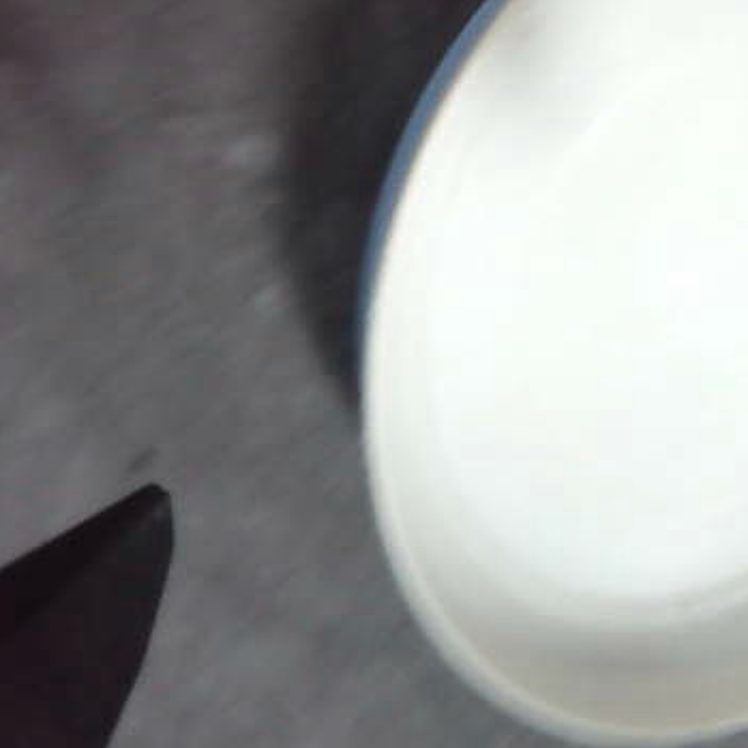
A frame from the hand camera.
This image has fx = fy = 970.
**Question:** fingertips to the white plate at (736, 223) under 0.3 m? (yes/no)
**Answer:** Yes.

